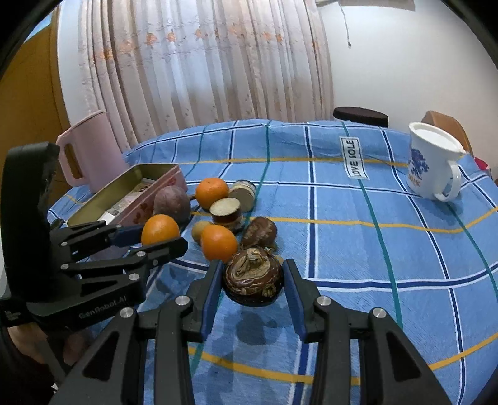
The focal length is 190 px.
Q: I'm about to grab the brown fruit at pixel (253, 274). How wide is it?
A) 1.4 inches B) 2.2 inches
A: A
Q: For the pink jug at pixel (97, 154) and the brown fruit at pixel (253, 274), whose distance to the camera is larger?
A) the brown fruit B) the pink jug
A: B
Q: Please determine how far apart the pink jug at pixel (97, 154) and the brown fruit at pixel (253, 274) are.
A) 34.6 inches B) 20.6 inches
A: B
